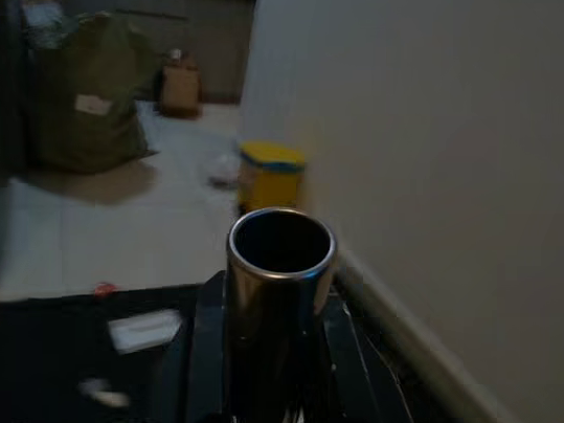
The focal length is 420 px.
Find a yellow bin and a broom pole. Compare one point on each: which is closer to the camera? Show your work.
Yellow bin: pixel (271, 175), depth ≈ 129.5 cm
Broom pole: pixel (277, 295), depth ≈ 7.0 cm
Compare the depths: 7.0 < 129.5
Answer: broom pole
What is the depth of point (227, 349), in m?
0.07
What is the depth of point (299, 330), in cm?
7.3
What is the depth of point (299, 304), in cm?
7.1
